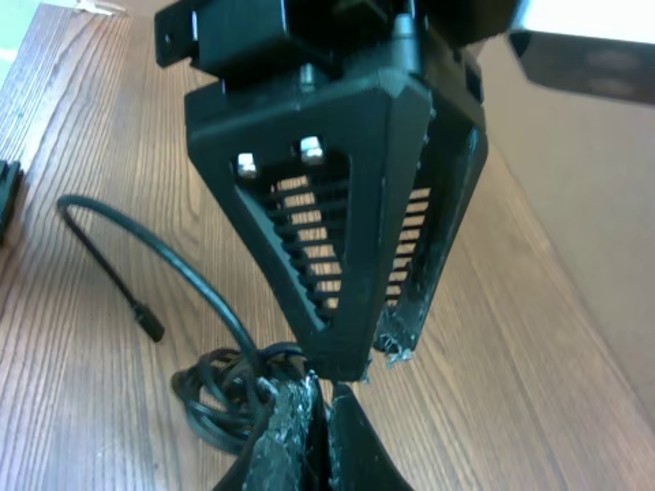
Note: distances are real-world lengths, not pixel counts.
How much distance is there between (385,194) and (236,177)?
4.3 centimetres

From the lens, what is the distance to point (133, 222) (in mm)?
514

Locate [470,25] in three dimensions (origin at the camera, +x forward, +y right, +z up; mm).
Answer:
(125, 41, 63)

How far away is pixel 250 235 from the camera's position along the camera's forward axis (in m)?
0.12

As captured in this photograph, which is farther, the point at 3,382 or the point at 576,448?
the point at 576,448

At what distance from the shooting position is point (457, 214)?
5.65 inches

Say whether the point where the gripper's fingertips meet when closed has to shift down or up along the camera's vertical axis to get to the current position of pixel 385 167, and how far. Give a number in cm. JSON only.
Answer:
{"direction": "up", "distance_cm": 5.2}

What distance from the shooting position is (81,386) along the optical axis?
40.3 centimetres

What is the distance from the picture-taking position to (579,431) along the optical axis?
0.51m

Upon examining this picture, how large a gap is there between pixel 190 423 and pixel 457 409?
0.28m

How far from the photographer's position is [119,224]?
0.50 m

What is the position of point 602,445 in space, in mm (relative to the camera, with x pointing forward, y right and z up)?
(510, 319, -232)

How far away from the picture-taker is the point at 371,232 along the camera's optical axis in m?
0.11

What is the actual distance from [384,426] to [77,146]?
510 millimetres

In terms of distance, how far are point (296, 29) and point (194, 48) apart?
0.03 m

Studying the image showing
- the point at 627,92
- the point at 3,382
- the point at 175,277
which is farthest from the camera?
the point at 175,277

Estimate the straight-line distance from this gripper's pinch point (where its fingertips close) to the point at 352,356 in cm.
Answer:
2.6

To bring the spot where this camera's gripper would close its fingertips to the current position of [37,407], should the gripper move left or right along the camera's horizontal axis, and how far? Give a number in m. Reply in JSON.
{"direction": "left", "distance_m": 0.254}

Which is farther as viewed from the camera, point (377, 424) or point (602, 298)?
point (602, 298)

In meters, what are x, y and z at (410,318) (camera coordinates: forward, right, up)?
(0.149, 0.028, -0.024)

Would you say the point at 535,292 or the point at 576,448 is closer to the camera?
the point at 576,448

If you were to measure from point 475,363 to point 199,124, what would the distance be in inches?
19.46

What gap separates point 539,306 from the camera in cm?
61.7

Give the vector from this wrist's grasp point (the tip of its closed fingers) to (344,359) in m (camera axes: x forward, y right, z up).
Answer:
(0.026, 0.005, 0.003)

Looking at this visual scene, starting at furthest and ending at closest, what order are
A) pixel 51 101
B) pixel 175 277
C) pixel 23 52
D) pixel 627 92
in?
pixel 23 52 → pixel 51 101 → pixel 175 277 → pixel 627 92

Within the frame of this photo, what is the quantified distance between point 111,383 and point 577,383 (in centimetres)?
53.7

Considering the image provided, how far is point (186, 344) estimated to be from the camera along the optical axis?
45.4 cm
